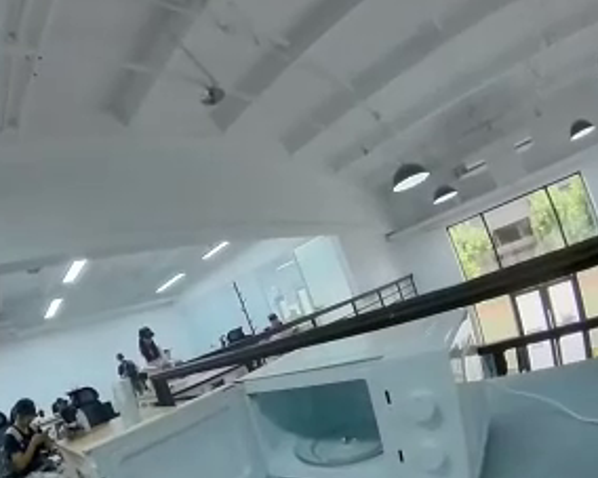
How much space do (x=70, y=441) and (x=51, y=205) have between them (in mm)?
1967

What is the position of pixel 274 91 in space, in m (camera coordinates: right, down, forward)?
(-0.231, -1.947, 4.363)

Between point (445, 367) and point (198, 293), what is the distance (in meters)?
5.391

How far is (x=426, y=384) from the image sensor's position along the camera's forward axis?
422 millimetres

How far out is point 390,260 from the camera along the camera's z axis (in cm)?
636.4

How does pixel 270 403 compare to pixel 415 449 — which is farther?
pixel 270 403

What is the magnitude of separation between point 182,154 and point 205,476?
12.749 feet

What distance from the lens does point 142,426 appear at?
0.425 m

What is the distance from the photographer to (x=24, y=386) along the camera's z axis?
354.7cm

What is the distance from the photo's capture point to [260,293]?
5.549m

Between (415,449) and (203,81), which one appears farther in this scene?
(203,81)

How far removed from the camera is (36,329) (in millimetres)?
4109

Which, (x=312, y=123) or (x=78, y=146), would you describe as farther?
(x=312, y=123)

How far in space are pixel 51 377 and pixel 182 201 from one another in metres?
3.911

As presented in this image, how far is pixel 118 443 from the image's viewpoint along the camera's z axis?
37.9cm

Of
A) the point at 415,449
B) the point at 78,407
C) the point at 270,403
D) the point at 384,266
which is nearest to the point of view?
the point at 415,449

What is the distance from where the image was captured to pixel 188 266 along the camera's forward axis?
17.771 ft

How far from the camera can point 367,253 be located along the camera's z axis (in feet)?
20.098

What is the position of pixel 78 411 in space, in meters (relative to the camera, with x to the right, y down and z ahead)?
(-1.557, 1.215, 1.679)

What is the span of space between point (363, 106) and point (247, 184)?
2224 millimetres

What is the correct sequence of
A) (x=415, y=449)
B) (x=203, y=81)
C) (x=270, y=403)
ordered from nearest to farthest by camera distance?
1. (x=415, y=449)
2. (x=270, y=403)
3. (x=203, y=81)

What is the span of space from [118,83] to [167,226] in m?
1.548

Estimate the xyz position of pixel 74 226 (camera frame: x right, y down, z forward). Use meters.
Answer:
(-1.829, -0.216, 2.282)
